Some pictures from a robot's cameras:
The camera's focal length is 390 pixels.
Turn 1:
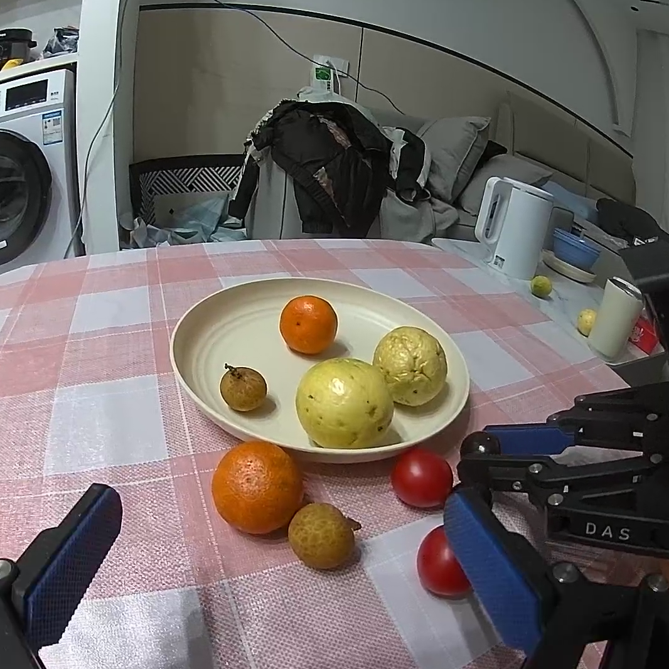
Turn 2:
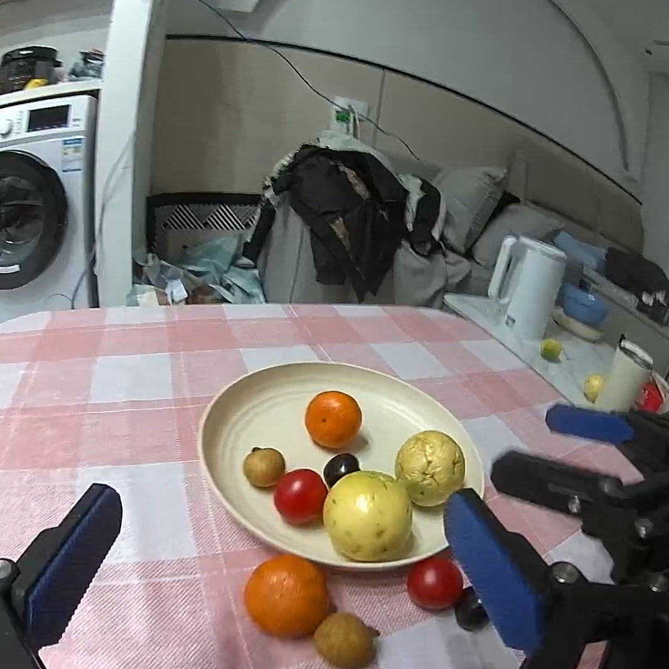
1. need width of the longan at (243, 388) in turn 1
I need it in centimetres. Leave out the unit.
2.7
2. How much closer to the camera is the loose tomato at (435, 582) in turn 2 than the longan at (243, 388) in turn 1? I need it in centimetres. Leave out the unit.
4.7
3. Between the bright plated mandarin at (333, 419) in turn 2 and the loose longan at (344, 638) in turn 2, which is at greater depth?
bright plated mandarin
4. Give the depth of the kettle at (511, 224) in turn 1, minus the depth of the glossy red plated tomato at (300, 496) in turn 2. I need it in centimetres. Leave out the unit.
53.0
